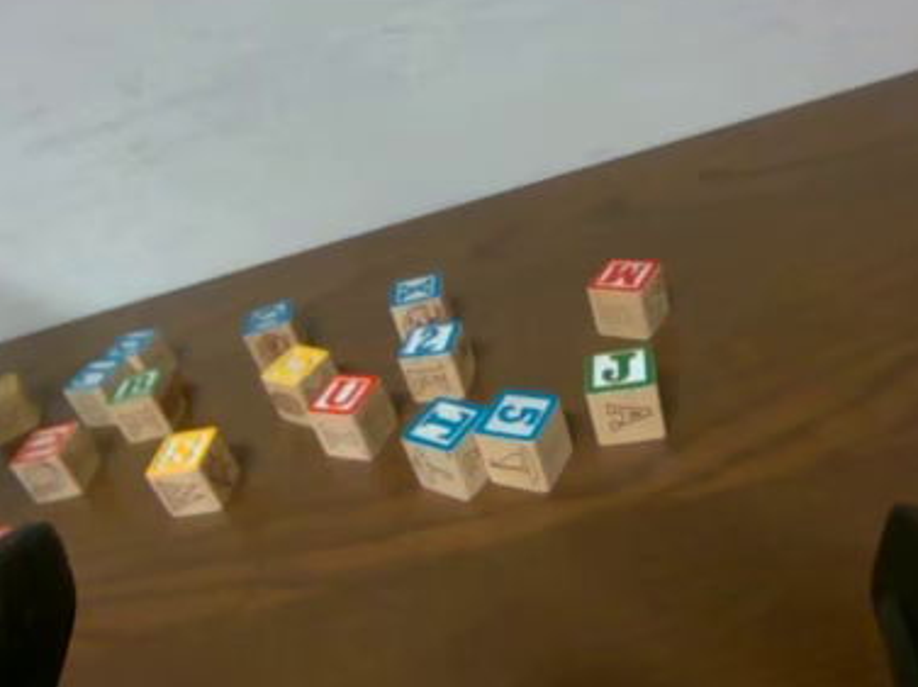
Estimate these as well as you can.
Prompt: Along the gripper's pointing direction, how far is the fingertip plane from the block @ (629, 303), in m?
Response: ~0.30 m

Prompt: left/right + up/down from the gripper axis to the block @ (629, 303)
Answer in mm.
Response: Right by 85 mm, down by 96 mm

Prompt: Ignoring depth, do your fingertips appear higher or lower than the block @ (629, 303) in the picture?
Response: Lower

